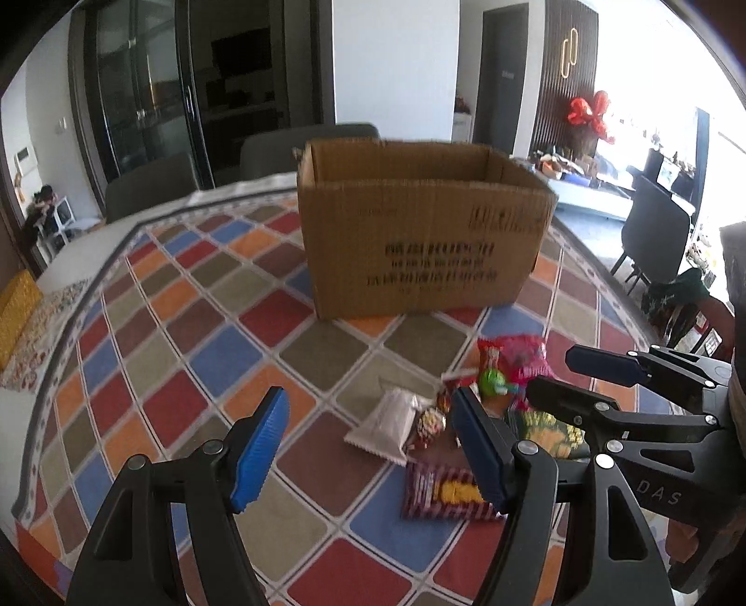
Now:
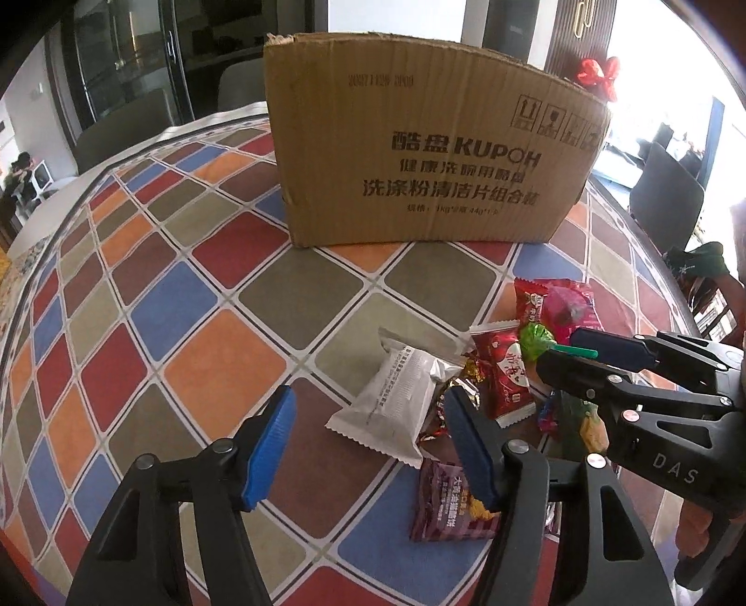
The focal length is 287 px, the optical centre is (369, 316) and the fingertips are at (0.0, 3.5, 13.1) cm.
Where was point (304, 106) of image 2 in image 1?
[326, 231]
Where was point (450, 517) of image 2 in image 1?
[427, 501]
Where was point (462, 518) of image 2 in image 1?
[435, 502]
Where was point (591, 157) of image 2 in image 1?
[539, 235]
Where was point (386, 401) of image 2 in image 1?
[381, 423]
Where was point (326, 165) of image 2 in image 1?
[341, 267]
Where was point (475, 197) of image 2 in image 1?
[447, 280]
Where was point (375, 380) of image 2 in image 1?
[375, 410]
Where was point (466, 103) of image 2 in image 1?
[434, 220]
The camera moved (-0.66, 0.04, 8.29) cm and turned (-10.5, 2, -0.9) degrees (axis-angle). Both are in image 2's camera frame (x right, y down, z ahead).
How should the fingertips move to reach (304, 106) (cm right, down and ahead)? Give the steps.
In image 1: (326, 231)
Lens distortion: too large to triangulate
Estimated depth ≈ 11.3 cm
Right of the camera ≈ -3.3 cm
Down from the camera ≈ -10.6 cm
From the fingertips = (right, down, depth) - fingertips = (-3.3, -10.6, 11.3) - (0.0, 3.5, 13.1) = (-3.3, -14.1, -1.8) cm
Between the fingers? no
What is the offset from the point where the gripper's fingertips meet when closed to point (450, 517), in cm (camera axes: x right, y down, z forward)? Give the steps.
In image 1: (427, 501)
Lens distortion: large, but it has little effect on this depth
Corrected for the turn = (427, 501) rotated by (10.5, -2, 0.9) degrees = (410, 434)
Disparity in y = 434 - 517 = -83 px
Pixels from centre = 434 - 316 = 118 px
Depth = (focal length · move down - pixels from centre · move ahead) / disparity = (287 · 0.04 - 118 · 8.29) / (-83) = (11.48 - 978.22) / (-83) = -966.74 / (-83) = 11.6 cm
Right of the camera ≈ 4.1 cm
Down from the camera ≈ 10.2 cm
From the fingertips = (right, down, depth) - fingertips = (4.1, 10.2, 11.6) - (0.0, 3.5, 13.1) = (4.1, 6.7, -1.5) cm
Between the fingers? no
